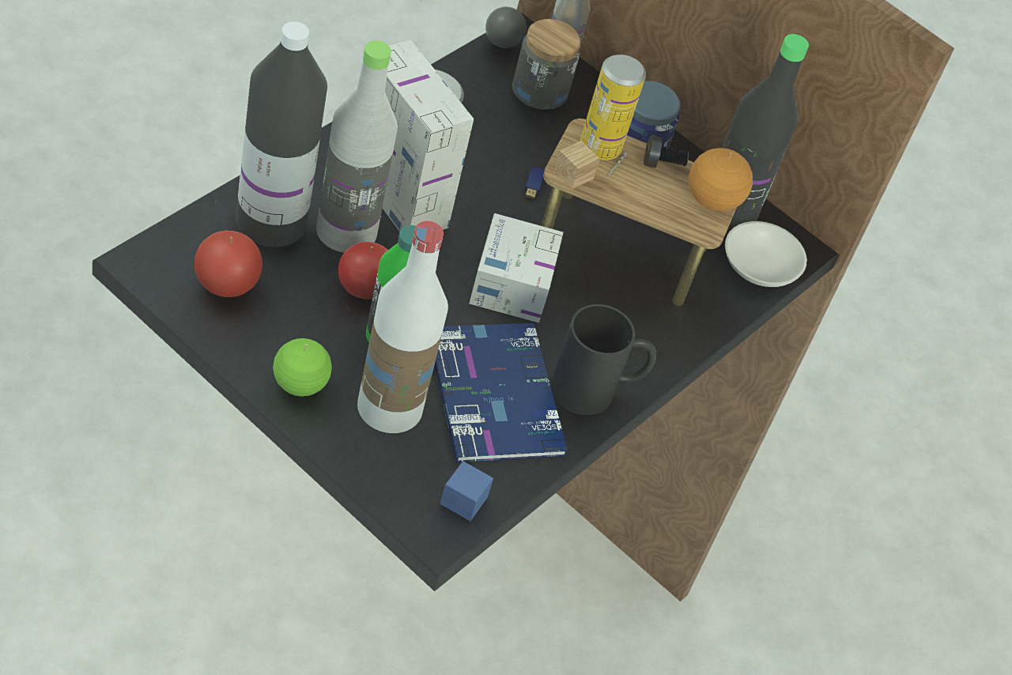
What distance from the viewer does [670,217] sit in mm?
2244

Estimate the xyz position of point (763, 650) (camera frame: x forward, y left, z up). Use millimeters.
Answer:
(3062, -425, -516)

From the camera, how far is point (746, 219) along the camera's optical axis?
2403 millimetres

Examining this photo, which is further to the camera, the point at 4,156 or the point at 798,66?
the point at 4,156

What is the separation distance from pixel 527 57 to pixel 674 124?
0.21m

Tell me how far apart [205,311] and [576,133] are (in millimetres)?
510

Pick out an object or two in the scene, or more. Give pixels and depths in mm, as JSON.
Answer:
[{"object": "ball", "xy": [505, 27], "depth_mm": 2529}, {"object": "jar", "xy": [546, 64], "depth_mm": 2440}]

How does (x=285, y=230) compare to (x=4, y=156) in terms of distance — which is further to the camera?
(x=4, y=156)

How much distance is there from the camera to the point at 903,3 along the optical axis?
13.912 feet

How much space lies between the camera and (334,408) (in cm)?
212.5

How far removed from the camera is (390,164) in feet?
7.47

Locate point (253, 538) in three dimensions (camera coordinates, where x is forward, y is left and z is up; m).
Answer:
(3.019, 0.411, -0.328)

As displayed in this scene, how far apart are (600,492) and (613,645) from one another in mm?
256

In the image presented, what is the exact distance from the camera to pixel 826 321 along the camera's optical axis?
3.56 metres

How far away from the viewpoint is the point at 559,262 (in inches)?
91.92

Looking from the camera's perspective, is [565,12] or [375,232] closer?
[375,232]

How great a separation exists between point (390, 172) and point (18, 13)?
169.2 centimetres

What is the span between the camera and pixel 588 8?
8.142ft
